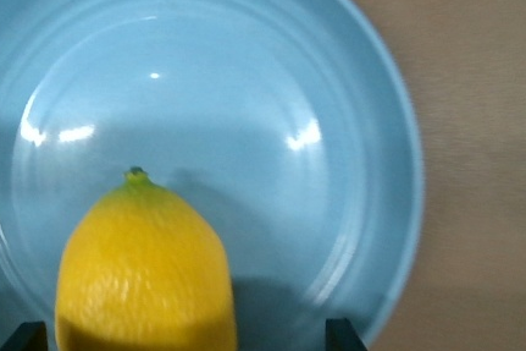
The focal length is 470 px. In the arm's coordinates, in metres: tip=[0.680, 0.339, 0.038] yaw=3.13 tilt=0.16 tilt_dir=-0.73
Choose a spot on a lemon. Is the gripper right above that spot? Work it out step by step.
Lemon: at (147, 335)
Going straight down, the gripper lands at: (187, 325)
Gap right in the image: about -0.009 m
Gap up in the image: about 0.005 m, ignoring height (the point only appears below the landing spot because of the viewpoint)
Image right, in the arm's axes = (cos(yaw), sin(yaw)) = (cos(3.13), sin(3.13)) = (-1.000, 0.012)
Image up, in the arm's axes = (-sin(yaw), cos(yaw)) = (-0.012, -1.000)
Move = gap right * image right + gap up * image up = -0.009 * (-1.000, 0.012) + 0.005 * (-0.012, -1.000) = (0.009, -0.005) m
Target = tip + move = (0.680, 0.339) + (0.009, -0.005) = (0.689, 0.334) m
Distance to move = sqrt(0.009^2 + (-0.005)^2) = 0.010 m
Lined up (within 0.02 m)? 0.010 < 0.02, so yes
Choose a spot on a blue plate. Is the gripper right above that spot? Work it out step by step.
Blue plate: at (180, 48)
Going straight down, the gripper lands at: (187, 325)
Gap right in the image: about -0.008 m
Gap up in the image: about 0.104 m
Image right, in the arm's axes = (cos(yaw), sin(yaw)) = (cos(3.13), sin(3.13)) = (-1.000, 0.012)
Image up, in the arm's axes = (-sin(yaw), cos(yaw)) = (-0.012, -1.000)
Move = gap right * image right + gap up * image up = -0.008 * (-1.000, 0.012) + 0.104 * (-0.012, -1.000) = (0.007, -0.104) m
Target = tip + move = (0.680, 0.339) + (0.007, -0.104) = (0.687, 0.235) m
Distance to move = sqrt(0.007^2 + (-0.104)^2) = 0.104 m
Lined up (within 0.02 m)? 0.104 >= 0.02, so no
